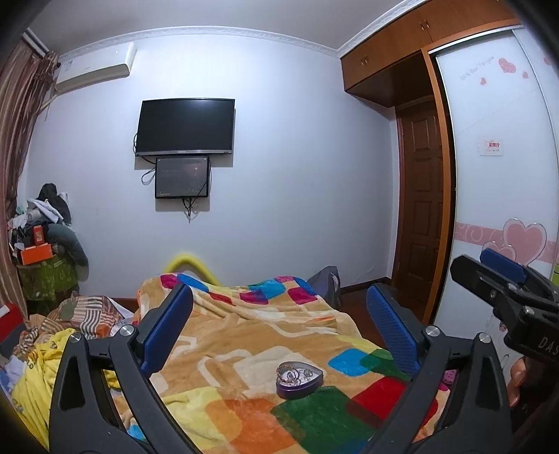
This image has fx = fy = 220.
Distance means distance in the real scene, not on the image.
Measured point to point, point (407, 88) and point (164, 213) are 236 cm apart.
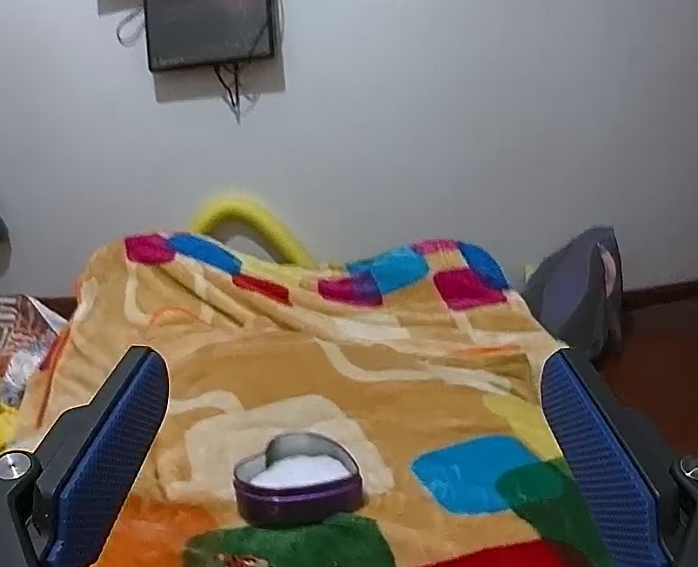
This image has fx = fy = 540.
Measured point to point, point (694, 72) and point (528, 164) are 75 cm apart.
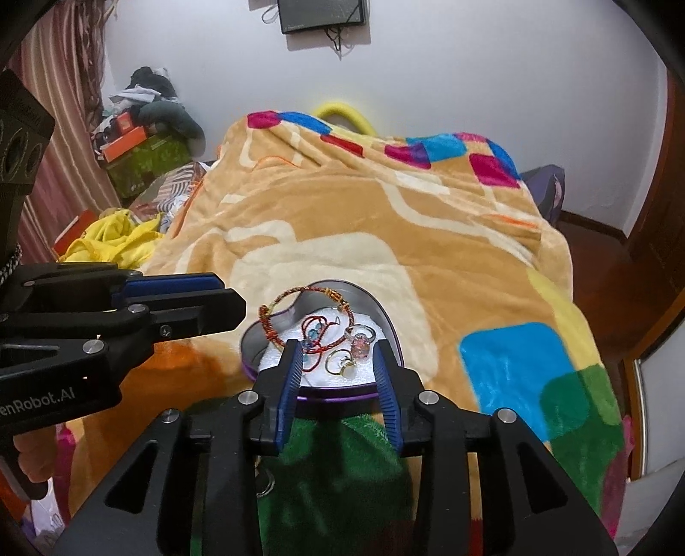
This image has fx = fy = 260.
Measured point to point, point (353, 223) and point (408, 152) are 45 cm apart.
